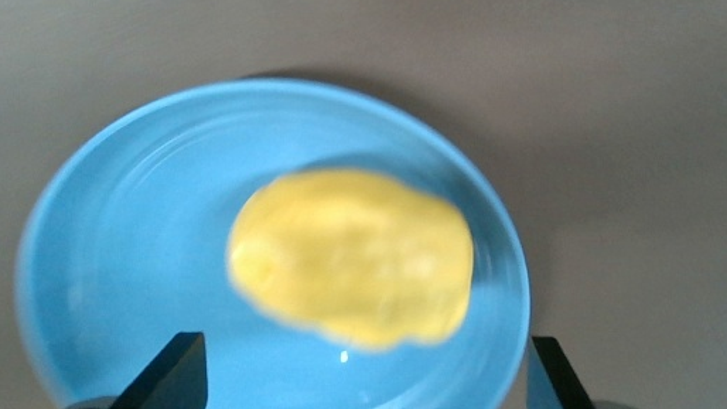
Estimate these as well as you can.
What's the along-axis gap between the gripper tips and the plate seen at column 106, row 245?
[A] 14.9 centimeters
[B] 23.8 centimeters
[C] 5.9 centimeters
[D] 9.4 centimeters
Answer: C
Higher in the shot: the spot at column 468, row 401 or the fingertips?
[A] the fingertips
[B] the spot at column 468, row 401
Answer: A
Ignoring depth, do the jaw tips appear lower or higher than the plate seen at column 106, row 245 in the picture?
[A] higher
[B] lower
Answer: B
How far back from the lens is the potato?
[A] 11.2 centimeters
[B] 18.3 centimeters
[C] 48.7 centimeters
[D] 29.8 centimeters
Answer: B
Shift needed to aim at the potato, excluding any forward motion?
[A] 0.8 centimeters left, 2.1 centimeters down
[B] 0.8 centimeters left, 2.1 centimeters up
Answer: B
